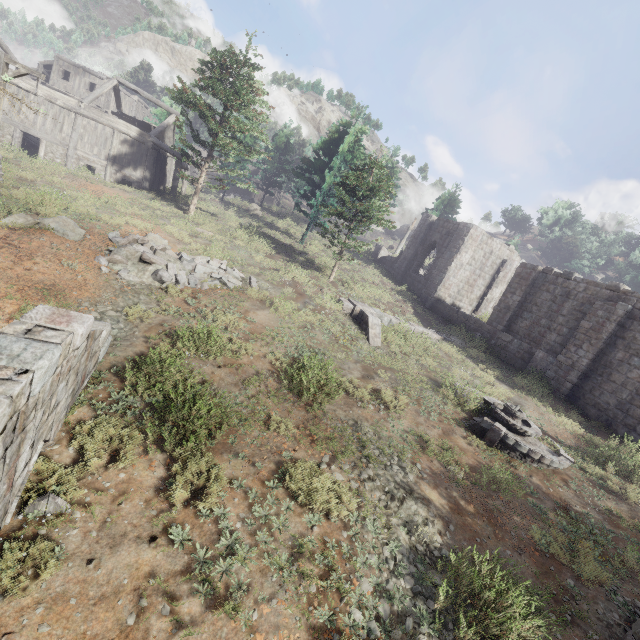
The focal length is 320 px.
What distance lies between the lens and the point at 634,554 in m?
7.41

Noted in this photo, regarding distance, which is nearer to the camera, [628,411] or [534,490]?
[534,490]

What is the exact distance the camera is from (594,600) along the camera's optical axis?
610 centimetres

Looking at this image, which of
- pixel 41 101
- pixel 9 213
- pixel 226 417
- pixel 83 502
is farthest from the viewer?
pixel 41 101

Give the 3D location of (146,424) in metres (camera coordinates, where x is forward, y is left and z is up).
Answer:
(6.41, 3.48, -2.09)

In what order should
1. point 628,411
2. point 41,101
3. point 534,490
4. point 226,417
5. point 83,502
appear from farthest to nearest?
point 41,101
point 628,411
point 534,490
point 226,417
point 83,502

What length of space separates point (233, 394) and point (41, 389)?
4.52m

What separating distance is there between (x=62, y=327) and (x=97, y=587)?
3579 millimetres

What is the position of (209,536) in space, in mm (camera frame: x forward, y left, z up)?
(5180, 1789, -3504)

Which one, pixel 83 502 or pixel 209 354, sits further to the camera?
pixel 209 354

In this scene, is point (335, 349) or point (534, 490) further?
point (335, 349)

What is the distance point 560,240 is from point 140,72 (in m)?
104

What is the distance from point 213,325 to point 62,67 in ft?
136

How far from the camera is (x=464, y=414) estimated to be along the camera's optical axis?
38.1 ft

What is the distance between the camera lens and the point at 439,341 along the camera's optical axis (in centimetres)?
1831

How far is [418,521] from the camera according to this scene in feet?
22.0

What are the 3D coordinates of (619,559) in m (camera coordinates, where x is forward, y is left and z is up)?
(6.82, -6.39, -5.11)

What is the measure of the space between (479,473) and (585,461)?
5.19 meters

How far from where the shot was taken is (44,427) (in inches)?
191

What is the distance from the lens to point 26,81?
69.4ft

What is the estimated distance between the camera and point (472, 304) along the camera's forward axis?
2694cm

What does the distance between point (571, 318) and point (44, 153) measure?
34956mm

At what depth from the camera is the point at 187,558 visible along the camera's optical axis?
15.8 feet
